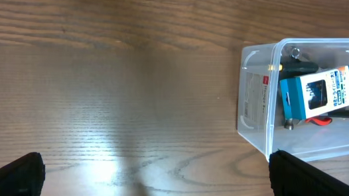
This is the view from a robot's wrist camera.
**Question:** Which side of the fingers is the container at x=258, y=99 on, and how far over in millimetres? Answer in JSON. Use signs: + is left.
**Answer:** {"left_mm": -144}

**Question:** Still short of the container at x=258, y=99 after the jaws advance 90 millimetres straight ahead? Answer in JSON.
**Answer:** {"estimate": true}

